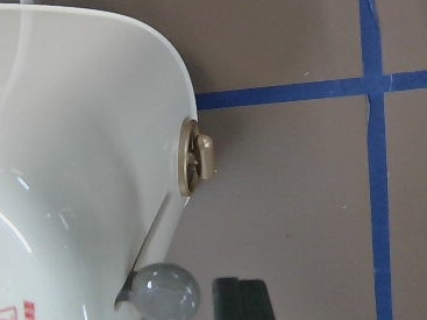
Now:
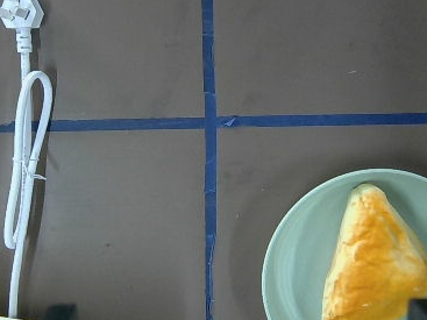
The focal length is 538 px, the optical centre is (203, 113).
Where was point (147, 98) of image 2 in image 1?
out of view
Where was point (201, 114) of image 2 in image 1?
out of view
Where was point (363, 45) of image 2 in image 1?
out of view
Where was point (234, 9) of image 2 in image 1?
out of view
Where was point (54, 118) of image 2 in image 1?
out of view
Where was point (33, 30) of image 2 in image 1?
out of view
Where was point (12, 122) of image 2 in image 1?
out of view
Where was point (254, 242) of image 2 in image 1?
out of view
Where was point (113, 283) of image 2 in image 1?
out of view
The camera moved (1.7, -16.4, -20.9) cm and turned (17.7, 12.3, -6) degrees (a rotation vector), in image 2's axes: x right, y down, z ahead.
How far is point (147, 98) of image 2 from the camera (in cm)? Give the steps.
In image 1: out of view, so can't triangulate
Depth by eye ≈ 47.0 cm
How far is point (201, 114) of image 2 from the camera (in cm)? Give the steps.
In image 1: out of view, so can't triangulate
Depth by eye ≈ 47.2 cm
